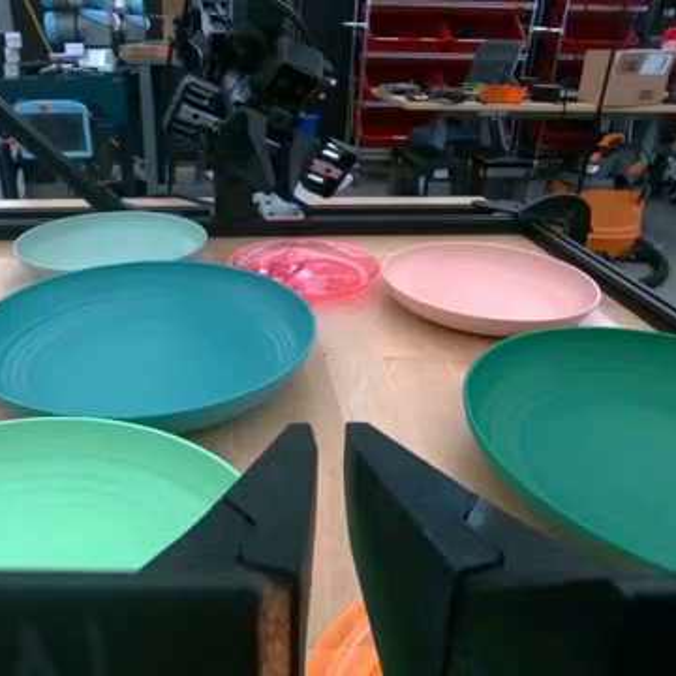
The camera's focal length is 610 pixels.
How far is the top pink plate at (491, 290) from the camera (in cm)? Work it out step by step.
Actual span ≈ 16.7 cm
Edges: (384, 274), (596, 305)
Span in pixels = √((596 − 384)² + (305 − 274)²) = 214 px
Depth = focal length × actual span / span in pixels = 610 × 16.7 / 214 = 47.6 cm
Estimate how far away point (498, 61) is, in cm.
284.6
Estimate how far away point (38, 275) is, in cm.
53.2
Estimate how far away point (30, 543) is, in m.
0.27
